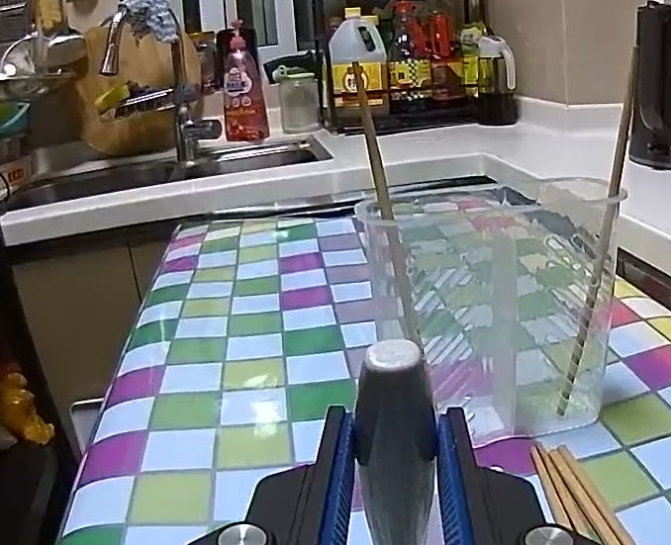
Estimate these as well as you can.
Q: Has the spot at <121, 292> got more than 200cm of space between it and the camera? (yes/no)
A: No
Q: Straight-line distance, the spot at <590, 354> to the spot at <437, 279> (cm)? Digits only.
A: 11.8
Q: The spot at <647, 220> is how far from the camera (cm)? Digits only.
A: 57.2
